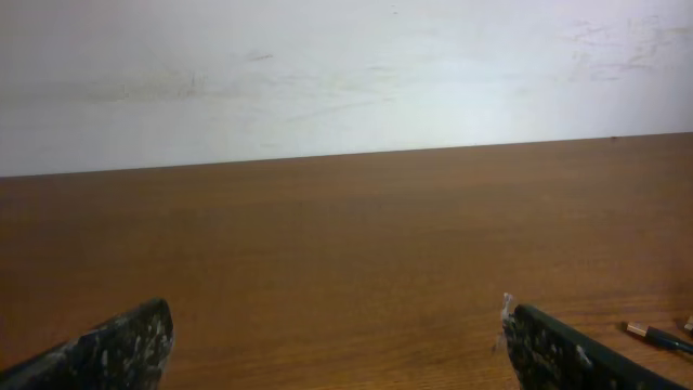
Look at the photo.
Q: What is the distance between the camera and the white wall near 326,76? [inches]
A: It's roughly 22.7 in from the lens.
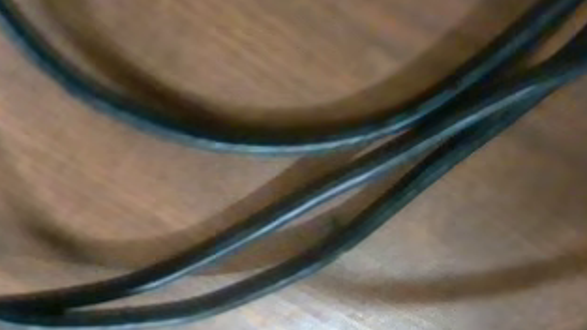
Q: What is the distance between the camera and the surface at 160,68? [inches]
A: It's roughly 5.3 in from the lens.
